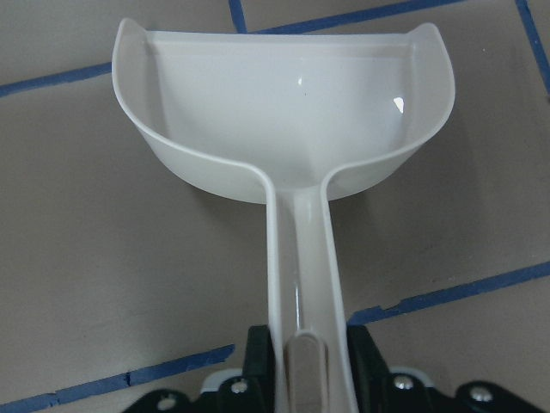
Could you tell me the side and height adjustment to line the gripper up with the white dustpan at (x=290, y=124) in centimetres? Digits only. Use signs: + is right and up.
(-0.4, +10.3)
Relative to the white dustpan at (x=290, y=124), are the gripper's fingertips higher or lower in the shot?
lower
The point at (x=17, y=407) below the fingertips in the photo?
yes
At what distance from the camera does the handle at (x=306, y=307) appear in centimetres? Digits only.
17.5
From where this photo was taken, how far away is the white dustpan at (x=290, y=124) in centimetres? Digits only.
29.4
